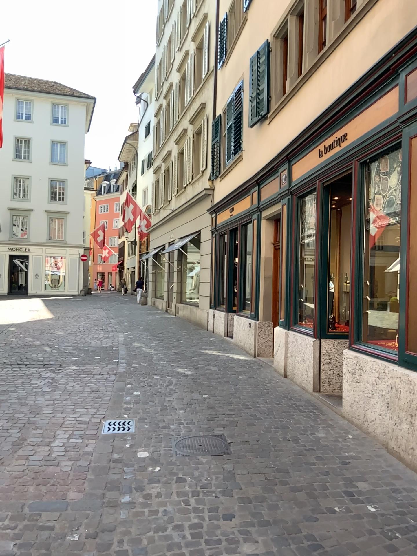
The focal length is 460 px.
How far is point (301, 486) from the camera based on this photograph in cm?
340

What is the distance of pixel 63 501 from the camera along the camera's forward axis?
10.2 feet

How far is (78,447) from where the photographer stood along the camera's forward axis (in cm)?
405

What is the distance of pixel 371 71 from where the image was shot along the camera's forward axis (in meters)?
4.48

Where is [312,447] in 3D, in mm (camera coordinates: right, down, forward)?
(929, 1537, 4156)

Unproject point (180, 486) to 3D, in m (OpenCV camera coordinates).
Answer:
(-0.21, 1.53, 3.37)

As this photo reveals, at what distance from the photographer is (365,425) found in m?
4.56

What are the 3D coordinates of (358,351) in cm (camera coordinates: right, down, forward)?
(152, 77, 473)

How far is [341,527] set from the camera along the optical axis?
9.39ft

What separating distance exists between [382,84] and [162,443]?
396 centimetres

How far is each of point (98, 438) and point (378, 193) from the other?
368cm

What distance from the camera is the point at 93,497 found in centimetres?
319

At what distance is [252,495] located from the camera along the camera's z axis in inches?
128

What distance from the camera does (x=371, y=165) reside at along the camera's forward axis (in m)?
4.82
